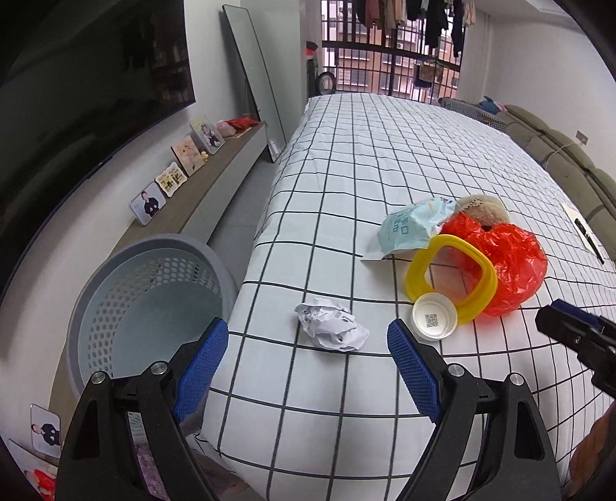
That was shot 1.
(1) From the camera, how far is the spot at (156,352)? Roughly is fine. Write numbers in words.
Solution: Thirty-five centimetres.
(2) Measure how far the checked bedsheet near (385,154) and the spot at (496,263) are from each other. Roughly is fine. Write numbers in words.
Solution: Thirty centimetres.
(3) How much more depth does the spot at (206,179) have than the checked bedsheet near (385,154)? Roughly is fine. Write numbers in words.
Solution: Sixty-four centimetres.
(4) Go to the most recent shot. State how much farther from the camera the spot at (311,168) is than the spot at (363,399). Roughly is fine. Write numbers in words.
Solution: Nineteen centimetres.
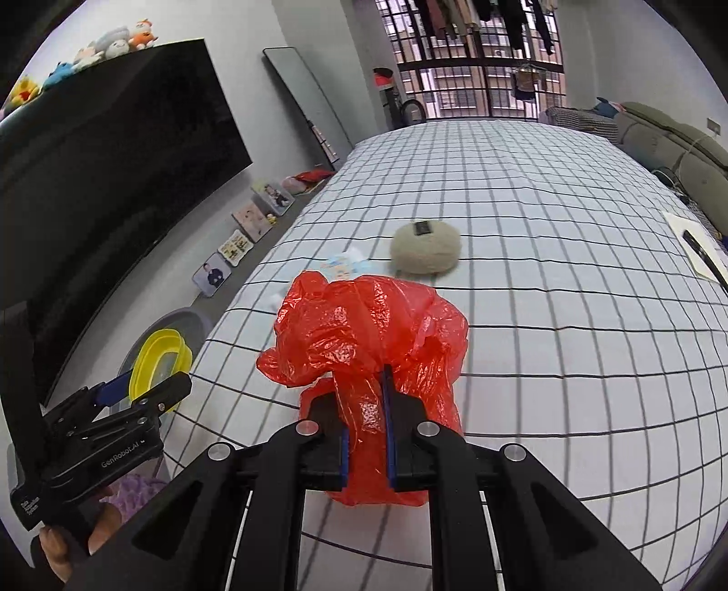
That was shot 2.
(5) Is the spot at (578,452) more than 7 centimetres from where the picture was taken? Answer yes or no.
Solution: Yes.
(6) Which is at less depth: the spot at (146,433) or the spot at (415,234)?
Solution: The spot at (146,433).
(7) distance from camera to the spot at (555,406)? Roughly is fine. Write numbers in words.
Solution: Fifteen centimetres.
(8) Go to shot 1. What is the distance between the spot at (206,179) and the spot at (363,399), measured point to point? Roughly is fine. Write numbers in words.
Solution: One hundred twelve centimetres.
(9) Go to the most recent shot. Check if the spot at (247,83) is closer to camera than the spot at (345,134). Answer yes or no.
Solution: Yes.
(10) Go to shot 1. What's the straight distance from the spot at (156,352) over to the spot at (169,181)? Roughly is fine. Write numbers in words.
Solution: Eighty-five centimetres.
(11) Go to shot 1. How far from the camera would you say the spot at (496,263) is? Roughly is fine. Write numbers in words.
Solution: Fourteen centimetres.
